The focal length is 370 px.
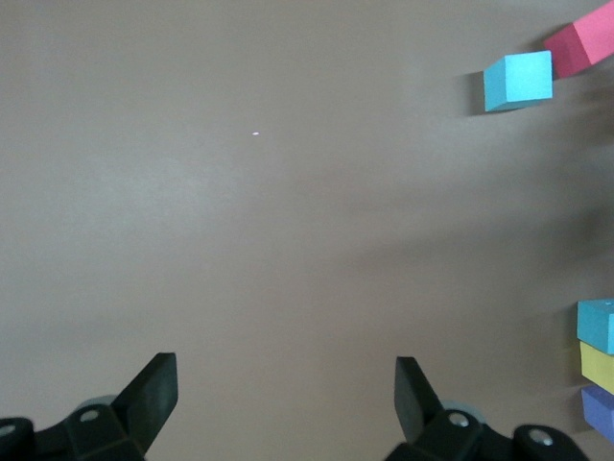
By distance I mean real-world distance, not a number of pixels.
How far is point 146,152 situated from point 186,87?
109 mm

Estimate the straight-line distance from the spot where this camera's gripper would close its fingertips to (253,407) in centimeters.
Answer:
48.4

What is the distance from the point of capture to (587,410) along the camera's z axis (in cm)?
59.5

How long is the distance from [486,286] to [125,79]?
0.620 meters

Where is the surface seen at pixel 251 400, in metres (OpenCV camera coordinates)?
(-0.092, 0.263, 0.589)

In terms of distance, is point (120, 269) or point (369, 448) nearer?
point (120, 269)

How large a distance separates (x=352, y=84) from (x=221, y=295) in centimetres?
36.8

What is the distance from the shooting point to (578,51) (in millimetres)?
490

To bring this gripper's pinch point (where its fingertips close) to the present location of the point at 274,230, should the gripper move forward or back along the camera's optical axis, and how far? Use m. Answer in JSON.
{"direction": "forward", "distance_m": 0.393}

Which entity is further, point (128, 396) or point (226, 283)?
point (226, 283)

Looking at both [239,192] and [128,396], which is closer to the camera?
[128,396]

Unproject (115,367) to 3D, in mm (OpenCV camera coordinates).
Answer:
(-305, 208, 578)

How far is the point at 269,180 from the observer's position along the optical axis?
21.57 inches

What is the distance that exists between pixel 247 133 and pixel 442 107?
0.287 m

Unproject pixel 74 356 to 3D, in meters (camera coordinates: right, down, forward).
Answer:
(-0.367, 0.190, 0.575)

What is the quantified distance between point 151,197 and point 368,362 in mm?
418

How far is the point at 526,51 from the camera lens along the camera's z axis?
53.5 cm

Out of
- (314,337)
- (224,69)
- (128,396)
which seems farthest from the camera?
(314,337)

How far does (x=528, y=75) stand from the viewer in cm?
48.2

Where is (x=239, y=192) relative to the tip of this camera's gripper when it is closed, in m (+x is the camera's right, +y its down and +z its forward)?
(-0.094, -0.124, 0.385)

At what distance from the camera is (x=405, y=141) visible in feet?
1.791

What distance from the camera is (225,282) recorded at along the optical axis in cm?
56.5

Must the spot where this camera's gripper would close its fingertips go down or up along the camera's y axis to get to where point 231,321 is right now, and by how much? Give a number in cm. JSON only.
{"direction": "down", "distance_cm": 7.1}

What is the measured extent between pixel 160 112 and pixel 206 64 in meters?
0.095

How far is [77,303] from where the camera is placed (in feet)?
1.851

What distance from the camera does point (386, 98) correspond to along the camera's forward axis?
53.8cm

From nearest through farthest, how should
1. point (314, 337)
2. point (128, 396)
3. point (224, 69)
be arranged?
1. point (128, 396)
2. point (224, 69)
3. point (314, 337)
